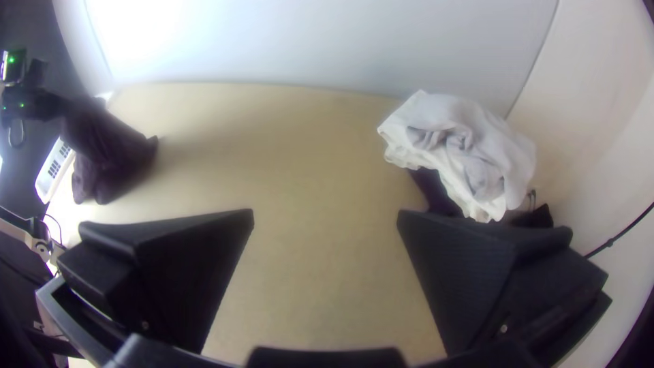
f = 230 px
Estimate the distance from the camera to pixel (273,258). Use a full sentence. Answer: Pixel (273,258) appears at a camera distance of 341 millimeters.
What's the distance from my viewpoint to pixel (397,276)? Use a full sentence. Answer: The camera depth at pixel (397,276) is 326 millimeters.
Who is nearer to the camera, pixel (193,128) or pixel (272,86)? Use a full sentence. Answer: Checking pixel (193,128) against pixel (272,86), the one with less depth is pixel (193,128).
